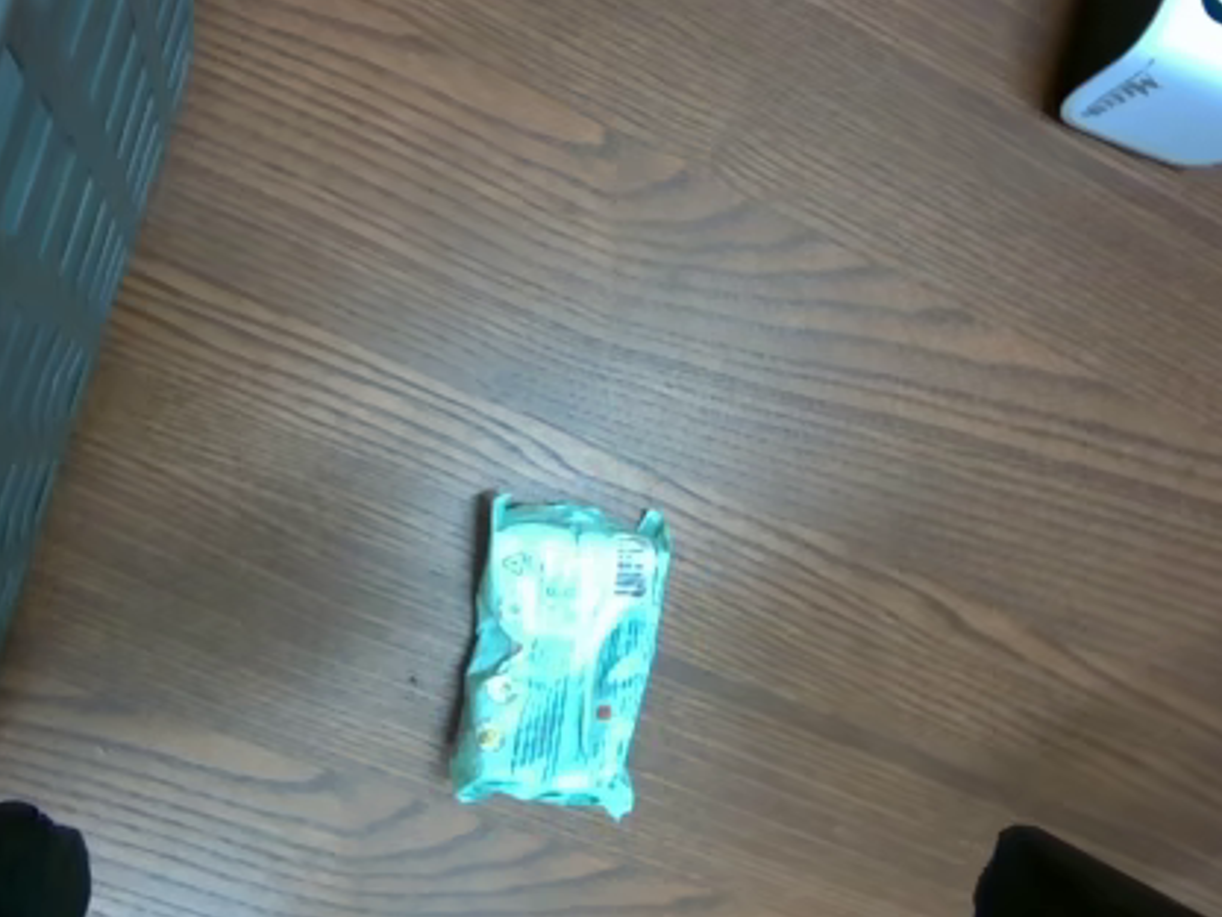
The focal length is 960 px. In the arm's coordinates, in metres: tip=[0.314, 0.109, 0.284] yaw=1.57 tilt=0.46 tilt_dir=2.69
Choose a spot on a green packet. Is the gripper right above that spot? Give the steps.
Green packet: at (571, 592)
Going straight down, the gripper lands at: (367, 579)
Gap right in the image: about 0.078 m
Gap up in the image: about -0.004 m
Image right, in the arm's axes = (cos(yaw), sin(yaw)) = (cos(1.57), sin(1.57)) = (0.001, 1.000)
Image up, in the arm's axes = (-sin(yaw), cos(yaw)) = (-1.000, 0.001)
Move = gap right * image right + gap up * image up = 0.078 * (0.001, 1.000) + (-0.004) * (-1.000, 0.001) = (0.004, 0.078) m
New position = tip + move = (0.314, 0.109) + (0.004, 0.078) = (0.318, 0.187) m
Length of the move = sqrt(0.004^2 + 0.078^2) = 0.078 m
Lined up (within 0.02 m)? 0.078 >= 0.02, so no
